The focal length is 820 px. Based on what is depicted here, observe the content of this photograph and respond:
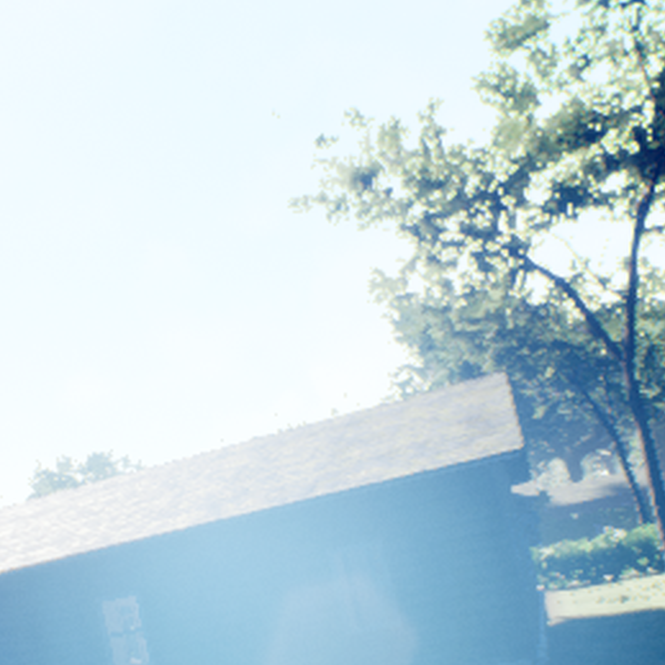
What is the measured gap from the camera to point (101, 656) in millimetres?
15475

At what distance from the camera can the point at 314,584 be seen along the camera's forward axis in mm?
14862

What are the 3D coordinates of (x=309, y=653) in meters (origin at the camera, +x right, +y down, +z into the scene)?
(-0.43, 6.02, 14.61)

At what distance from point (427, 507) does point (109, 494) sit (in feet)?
28.6

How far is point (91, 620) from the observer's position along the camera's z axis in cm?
1569

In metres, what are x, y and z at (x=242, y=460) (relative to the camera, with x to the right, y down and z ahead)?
(-2.14, 3.08, 18.75)

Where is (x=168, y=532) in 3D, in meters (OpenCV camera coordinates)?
(-3.02, 3.71, 14.37)

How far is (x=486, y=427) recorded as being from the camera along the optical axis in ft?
50.0

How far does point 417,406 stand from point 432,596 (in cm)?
543

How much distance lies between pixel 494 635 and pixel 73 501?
36.7ft

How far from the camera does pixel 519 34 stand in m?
29.8

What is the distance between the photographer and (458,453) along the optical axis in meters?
14.0

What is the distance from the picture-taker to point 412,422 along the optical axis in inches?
689

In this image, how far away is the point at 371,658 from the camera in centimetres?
1435

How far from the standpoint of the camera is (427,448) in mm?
14985

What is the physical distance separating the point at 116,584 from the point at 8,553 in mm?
2637

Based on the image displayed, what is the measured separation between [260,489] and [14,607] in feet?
20.2

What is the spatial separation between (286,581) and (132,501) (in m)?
4.72
